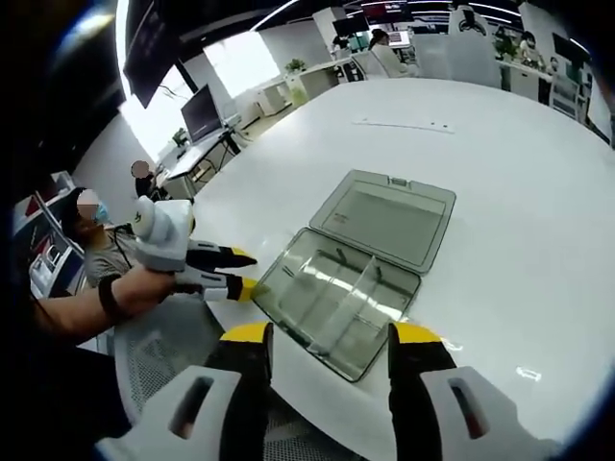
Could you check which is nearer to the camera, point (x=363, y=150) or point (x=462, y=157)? point (x=462, y=157)
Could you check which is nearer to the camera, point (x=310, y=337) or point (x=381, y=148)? point (x=310, y=337)
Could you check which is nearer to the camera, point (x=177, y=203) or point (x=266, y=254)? point (x=177, y=203)
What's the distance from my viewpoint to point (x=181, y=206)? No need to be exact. 19 cm
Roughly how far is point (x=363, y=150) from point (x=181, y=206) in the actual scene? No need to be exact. 37 cm
